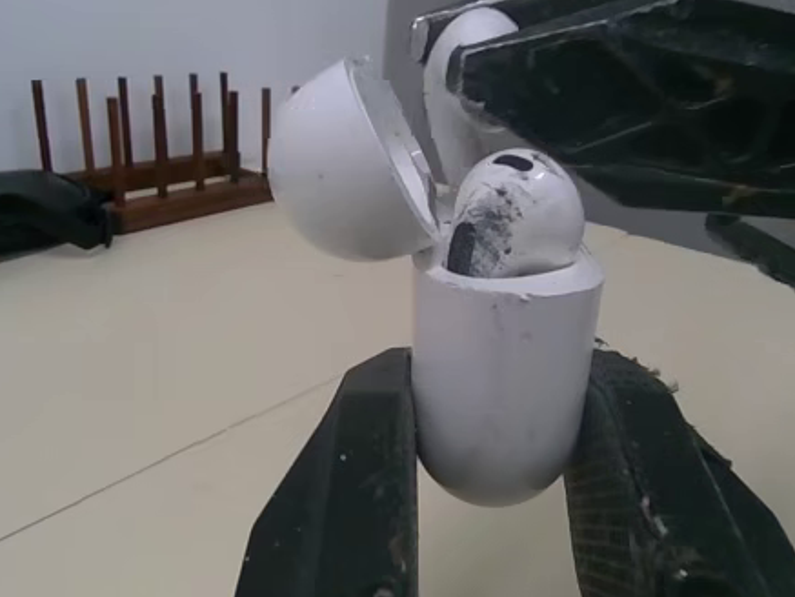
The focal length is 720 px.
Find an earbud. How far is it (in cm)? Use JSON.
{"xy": [517, 226], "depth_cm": 7.1}
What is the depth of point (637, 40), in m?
0.081
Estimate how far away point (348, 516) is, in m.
0.063
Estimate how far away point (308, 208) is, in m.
0.072
